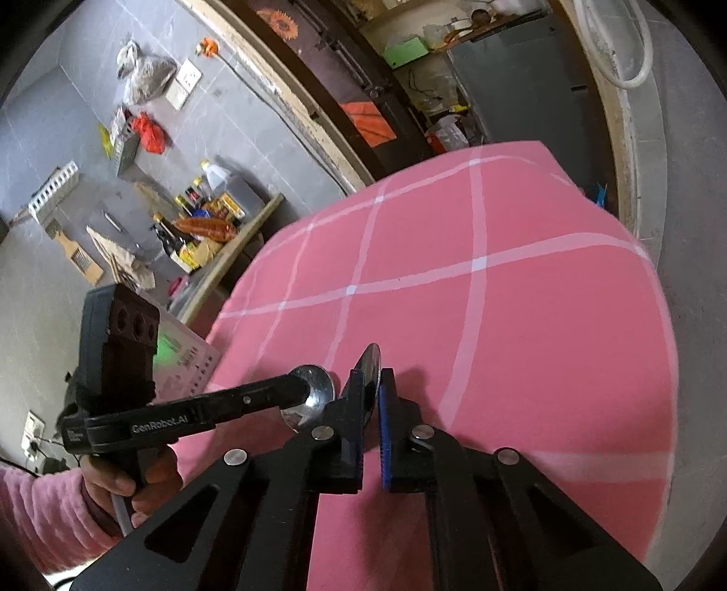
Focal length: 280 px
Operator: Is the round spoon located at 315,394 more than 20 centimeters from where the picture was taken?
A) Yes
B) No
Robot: B
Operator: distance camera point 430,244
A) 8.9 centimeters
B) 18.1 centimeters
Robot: B
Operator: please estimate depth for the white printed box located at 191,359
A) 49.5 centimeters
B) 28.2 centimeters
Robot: B
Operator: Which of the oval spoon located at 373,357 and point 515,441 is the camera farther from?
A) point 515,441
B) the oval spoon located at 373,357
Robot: B
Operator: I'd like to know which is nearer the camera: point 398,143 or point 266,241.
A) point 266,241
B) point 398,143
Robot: A
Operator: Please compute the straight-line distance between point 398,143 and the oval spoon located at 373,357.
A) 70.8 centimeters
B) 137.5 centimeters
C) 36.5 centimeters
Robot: B
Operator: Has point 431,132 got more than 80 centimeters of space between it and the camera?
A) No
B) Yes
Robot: B
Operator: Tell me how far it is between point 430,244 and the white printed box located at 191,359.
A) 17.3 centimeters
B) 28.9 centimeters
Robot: B
